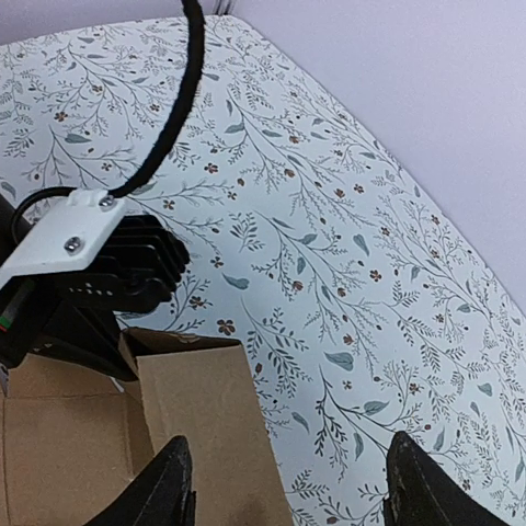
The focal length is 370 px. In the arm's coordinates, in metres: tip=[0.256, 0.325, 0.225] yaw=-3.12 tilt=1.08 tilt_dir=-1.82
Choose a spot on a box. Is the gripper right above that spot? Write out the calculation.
Box: at (47, 446)
Where the gripper would land: (208, 462)
Gap right in the image ≈ -0.094 m
Gap up in the image ≈ -0.001 m
Image right, in the arm's axes = (cos(yaw), sin(yaw)) = (cos(-3.12), sin(-3.12)) = (-1.000, -0.022)
Image up, in the arm's axes = (-sin(yaw), cos(yaw)) = (0.022, -1.000)
Move = gap right × image right + gap up × image up = -0.094 × (-1.000, -0.022) + (-0.001) × (0.022, -1.000) = (0.094, 0.003) m
Goal = tip + move = (0.256, 0.325) + (0.094, 0.003) = (0.350, 0.328) m
Length of the move = √(0.094² + 0.003²) = 0.094 m
Lined up (within 0.02 m)? 0.094 ≥ 0.02, so no
